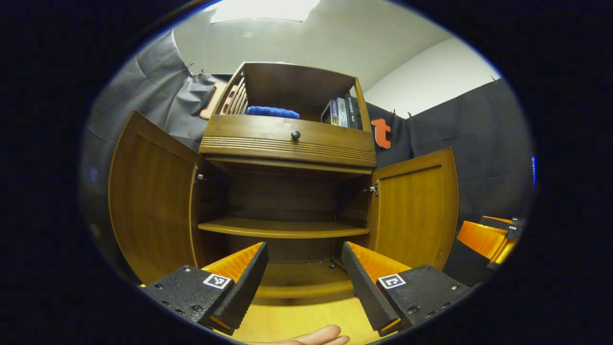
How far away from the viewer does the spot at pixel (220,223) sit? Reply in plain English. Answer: Seen from the camera, the spot at pixel (220,223) lies at a depth of 409 millimeters.
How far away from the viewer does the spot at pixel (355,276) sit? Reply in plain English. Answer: Seen from the camera, the spot at pixel (355,276) lies at a depth of 93 millimeters.
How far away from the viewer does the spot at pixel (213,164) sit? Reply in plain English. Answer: Seen from the camera, the spot at pixel (213,164) lies at a depth of 439 millimeters.
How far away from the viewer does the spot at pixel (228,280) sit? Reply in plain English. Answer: Seen from the camera, the spot at pixel (228,280) lies at a depth of 61 millimeters.
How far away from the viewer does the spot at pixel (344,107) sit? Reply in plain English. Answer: Seen from the camera, the spot at pixel (344,107) lies at a depth of 622 millimeters.
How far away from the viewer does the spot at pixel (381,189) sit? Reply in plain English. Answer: Seen from the camera, the spot at pixel (381,189) lies at a depth of 406 millimeters.
